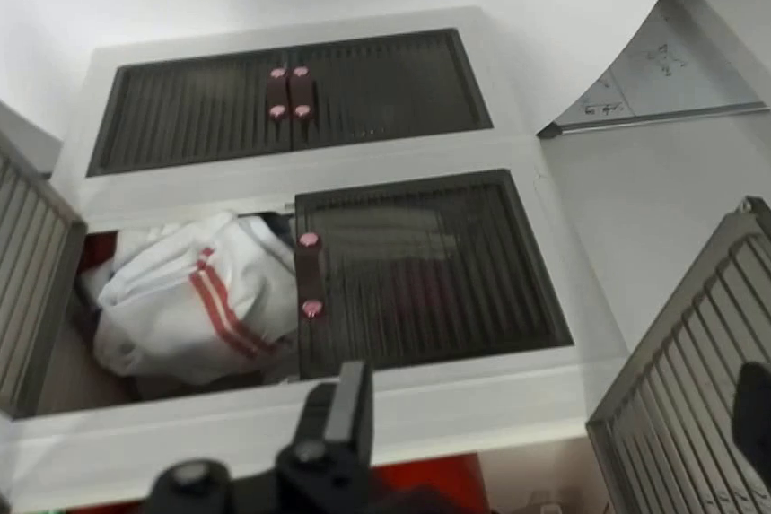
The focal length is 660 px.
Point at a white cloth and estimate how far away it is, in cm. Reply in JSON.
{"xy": [199, 291], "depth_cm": 60.0}
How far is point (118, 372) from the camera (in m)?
0.62
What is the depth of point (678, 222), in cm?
104.4
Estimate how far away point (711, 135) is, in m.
1.15
